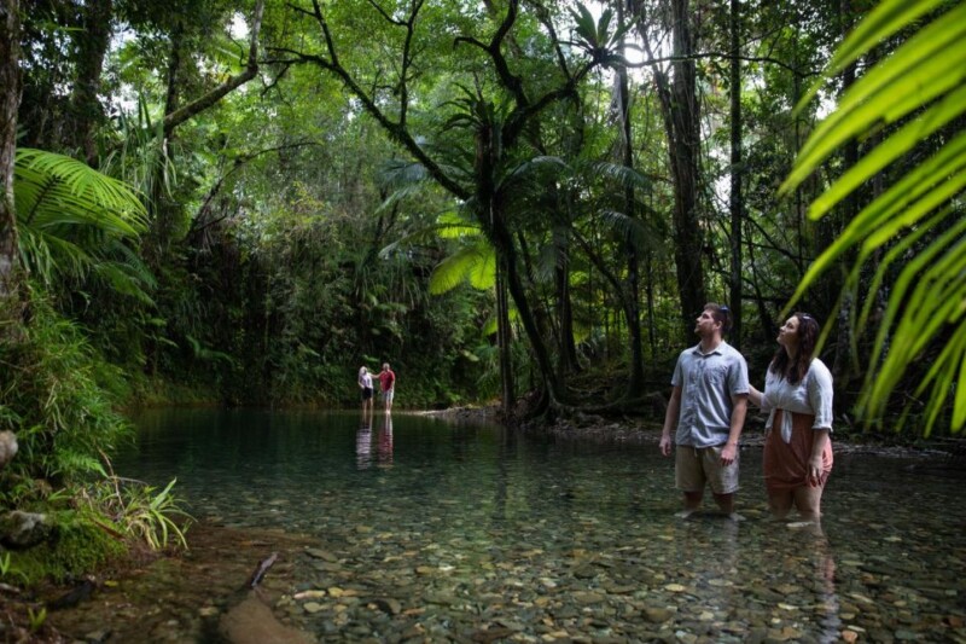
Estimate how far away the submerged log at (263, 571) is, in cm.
377.9
